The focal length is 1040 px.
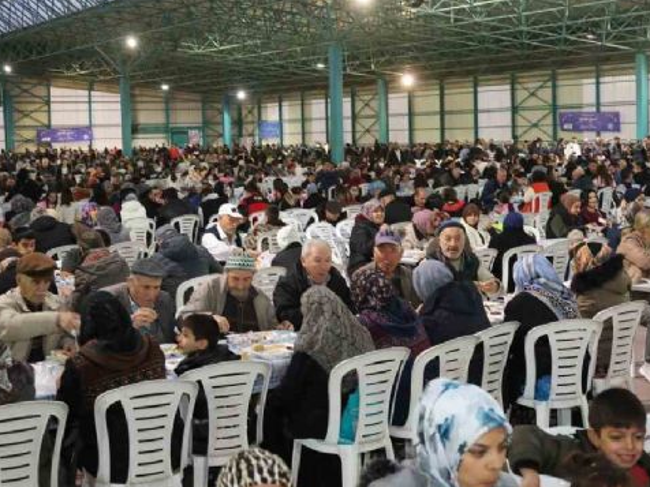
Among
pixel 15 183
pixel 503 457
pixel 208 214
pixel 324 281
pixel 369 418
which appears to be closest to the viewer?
pixel 503 457

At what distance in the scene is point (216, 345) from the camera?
5.39 metres

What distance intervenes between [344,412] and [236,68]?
3884cm

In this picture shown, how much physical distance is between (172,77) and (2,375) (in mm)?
43778

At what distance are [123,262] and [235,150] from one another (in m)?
27.9

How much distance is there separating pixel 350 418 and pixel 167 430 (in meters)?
1.01

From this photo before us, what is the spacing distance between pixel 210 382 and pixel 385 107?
3766 cm

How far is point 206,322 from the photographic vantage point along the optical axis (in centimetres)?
529

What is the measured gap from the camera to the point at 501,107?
42.2 metres

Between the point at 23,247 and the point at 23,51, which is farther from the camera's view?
the point at 23,51

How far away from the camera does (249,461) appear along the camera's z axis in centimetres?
265

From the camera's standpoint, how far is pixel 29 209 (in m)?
13.2

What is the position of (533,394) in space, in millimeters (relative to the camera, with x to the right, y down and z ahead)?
(1185, 861, 5937)

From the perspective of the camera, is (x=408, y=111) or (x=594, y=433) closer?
(x=594, y=433)

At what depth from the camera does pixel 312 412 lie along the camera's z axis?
5327mm

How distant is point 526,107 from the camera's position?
41.3 metres

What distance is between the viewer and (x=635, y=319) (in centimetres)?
644

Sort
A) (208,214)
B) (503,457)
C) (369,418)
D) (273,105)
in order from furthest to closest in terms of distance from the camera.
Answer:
(273,105) > (208,214) > (369,418) > (503,457)

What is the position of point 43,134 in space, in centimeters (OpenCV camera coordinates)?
(-1222, -474, 4503)

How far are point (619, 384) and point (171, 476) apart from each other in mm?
3066

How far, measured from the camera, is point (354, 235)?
32.5 feet

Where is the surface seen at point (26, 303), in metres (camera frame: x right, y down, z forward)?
(-1.75, 0.35, 6.14)
